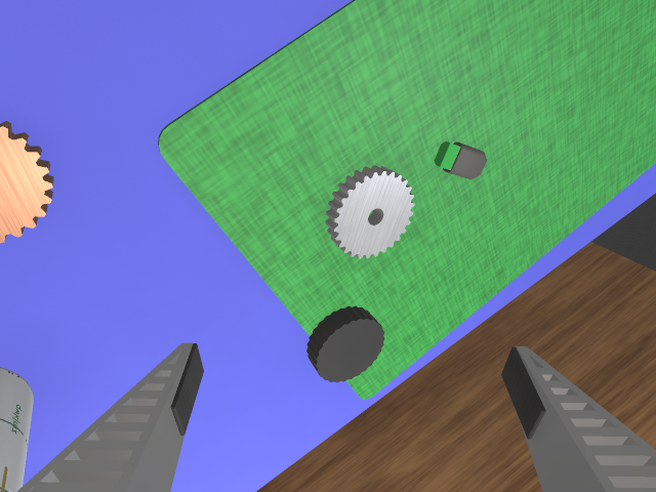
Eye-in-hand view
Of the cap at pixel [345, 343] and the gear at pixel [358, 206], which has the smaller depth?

The gear

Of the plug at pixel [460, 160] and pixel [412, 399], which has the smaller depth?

The plug at pixel [460, 160]

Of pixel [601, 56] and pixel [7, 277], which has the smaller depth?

Pixel [7, 277]

